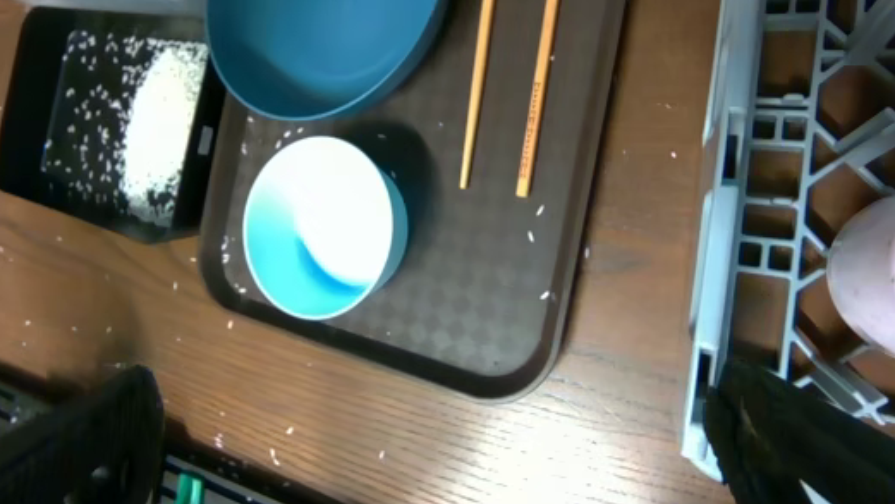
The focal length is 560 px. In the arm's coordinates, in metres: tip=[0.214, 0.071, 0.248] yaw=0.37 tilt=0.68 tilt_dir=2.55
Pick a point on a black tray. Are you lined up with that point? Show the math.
Black tray: pixel (459, 327)
Going straight down, the gripper lands at: (616, 312)
Error right in the picture ≈ -0.098 m
Error up in the picture ≈ -0.012 m
Picture right, in the arm's axes = (cos(yaw), sin(yaw)) = (cos(0.37), sin(0.37)) = (0.932, 0.362)
Picture up, in the arm's axes = (-sin(yaw), cos(yaw)) = (-0.362, 0.932)
Move = error right * picture right + error up * picture up = -0.098 * (0.932, 0.362) + (-0.012) * (-0.362, 0.932) = (-0.087, -0.047) m
Target = tip + move = (0.214, 0.071) + (-0.087, -0.047) = (0.127, 0.024) m
Distance to move = sqrt((-0.087)^2 + (-0.047)^2) = 0.099 m
Lined up (within 0.02 m)? 0.099 >= 0.02, so no
